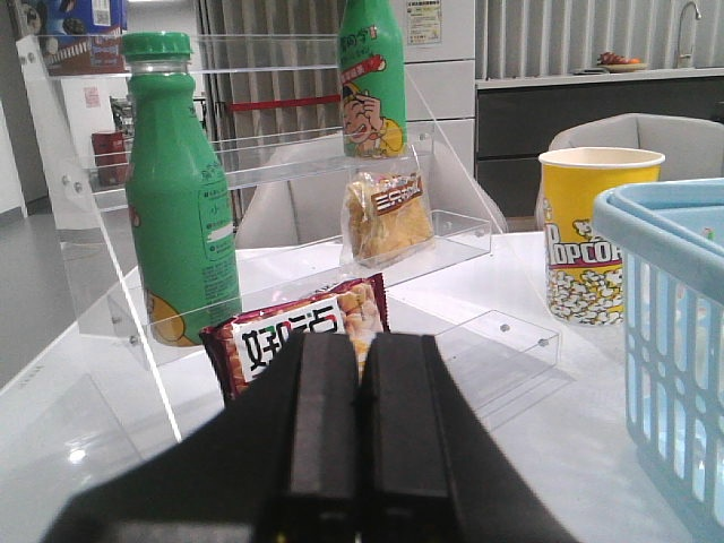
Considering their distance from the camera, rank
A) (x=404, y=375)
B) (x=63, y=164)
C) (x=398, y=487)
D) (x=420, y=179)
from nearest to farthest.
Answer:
(x=398, y=487) < (x=404, y=375) < (x=63, y=164) < (x=420, y=179)

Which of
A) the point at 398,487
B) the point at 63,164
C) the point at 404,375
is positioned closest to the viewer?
the point at 398,487

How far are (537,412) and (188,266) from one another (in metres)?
0.300

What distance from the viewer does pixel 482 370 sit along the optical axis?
523 millimetres

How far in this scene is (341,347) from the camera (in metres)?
0.108

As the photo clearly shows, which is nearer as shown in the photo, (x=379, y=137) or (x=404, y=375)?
(x=404, y=375)

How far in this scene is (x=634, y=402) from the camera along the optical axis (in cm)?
38.9

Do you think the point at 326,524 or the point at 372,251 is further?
the point at 372,251

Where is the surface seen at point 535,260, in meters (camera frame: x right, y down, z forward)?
(0.249, 0.021, 0.801)

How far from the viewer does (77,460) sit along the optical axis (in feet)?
1.414

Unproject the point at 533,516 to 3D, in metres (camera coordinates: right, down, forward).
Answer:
(0.020, 0.032, 0.067)

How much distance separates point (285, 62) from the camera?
513mm

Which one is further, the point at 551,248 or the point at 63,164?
the point at 551,248

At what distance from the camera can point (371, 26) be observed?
0.503 metres

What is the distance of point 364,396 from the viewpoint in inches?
3.79

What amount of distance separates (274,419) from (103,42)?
1.334ft

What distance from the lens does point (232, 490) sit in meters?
0.065

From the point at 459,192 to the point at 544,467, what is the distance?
700 millimetres

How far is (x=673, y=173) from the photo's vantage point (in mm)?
1042

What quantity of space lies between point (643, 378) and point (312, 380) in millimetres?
341

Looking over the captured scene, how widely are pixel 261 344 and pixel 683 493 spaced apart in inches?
10.72

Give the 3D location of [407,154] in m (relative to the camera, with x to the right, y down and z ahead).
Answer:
(0.045, -0.093, 0.561)

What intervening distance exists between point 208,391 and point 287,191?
585mm
